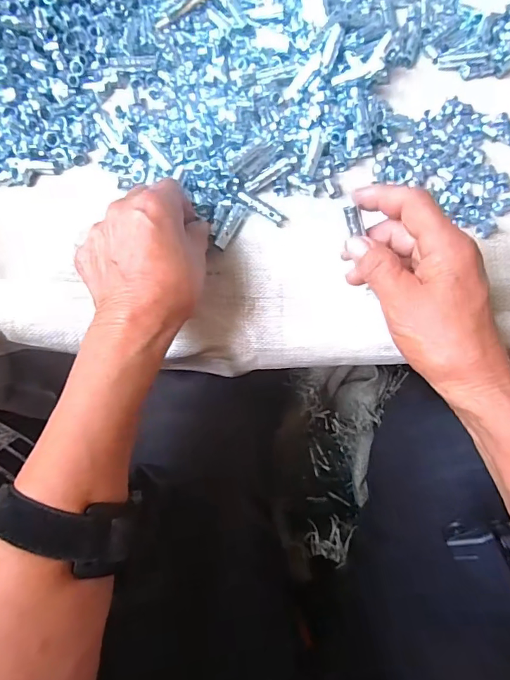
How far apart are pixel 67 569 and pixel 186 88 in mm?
371

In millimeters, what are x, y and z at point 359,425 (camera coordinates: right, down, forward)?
(115, 93, 486)

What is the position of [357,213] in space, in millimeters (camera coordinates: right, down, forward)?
(66, -81, 283)

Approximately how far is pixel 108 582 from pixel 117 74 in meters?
0.39

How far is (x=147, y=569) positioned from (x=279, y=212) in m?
0.27

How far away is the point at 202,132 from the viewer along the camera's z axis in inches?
13.90

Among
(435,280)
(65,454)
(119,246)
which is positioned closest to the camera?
(65,454)

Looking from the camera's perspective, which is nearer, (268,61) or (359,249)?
(359,249)

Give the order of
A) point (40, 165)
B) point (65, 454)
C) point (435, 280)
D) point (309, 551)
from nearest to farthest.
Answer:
point (65, 454)
point (435, 280)
point (40, 165)
point (309, 551)

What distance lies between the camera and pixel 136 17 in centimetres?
39.2

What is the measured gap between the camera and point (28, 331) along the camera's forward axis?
33.4 cm

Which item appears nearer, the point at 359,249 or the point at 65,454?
the point at 65,454

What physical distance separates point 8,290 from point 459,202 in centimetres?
35.6

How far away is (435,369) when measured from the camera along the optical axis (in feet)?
0.83

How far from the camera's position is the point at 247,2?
38.5 cm

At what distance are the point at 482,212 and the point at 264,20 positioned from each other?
25.0cm

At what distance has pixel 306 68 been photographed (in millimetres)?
370

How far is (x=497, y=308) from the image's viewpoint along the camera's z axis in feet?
1.09

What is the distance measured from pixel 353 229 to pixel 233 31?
0.760 feet

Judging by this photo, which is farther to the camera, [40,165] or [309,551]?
[309,551]

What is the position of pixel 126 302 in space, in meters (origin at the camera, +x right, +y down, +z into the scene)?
(-0.075, -0.022, 0.257)

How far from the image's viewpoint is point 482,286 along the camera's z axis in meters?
0.24

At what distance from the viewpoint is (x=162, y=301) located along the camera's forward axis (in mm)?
258
